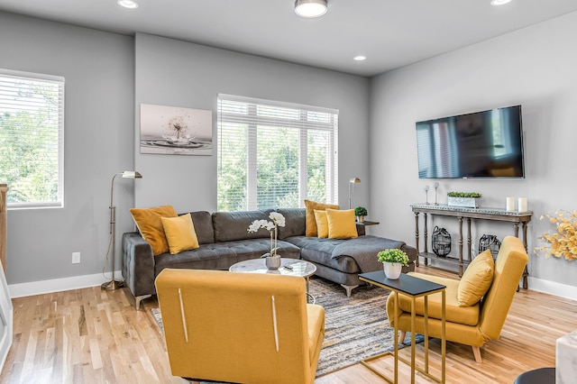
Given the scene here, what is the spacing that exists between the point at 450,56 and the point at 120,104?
431 centimetres

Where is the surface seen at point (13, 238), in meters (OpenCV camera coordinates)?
(-2.86, 0.48, 3.72)

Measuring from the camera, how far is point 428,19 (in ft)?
12.6

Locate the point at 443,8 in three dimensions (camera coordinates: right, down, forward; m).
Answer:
(1.55, -1.84, 3.58)

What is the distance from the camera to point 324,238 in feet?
15.3

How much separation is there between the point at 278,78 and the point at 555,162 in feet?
11.7

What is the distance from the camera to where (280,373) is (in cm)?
172

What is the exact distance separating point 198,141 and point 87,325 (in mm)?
2424

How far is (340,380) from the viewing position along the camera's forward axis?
2.20 meters

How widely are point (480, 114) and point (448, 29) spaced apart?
1082 mm

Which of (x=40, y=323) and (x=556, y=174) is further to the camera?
(x=556, y=174)

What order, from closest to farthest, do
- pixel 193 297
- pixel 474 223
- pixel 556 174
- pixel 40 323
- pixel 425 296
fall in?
pixel 193 297, pixel 425 296, pixel 40 323, pixel 556 174, pixel 474 223

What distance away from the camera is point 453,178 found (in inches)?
187

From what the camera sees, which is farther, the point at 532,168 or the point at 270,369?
the point at 532,168

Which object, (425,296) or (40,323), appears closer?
(425,296)

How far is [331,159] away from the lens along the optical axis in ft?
19.0

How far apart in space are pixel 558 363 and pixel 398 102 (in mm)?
5208

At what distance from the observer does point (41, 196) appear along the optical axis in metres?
3.88

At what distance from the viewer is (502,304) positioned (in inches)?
89.3

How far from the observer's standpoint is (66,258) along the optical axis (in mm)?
3977

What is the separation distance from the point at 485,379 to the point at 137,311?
9.37 ft

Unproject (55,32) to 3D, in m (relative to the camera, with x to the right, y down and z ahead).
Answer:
(-2.55, -1.75, 3.90)

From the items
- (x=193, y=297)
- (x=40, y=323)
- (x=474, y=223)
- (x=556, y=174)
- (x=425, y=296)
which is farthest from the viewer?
(x=474, y=223)
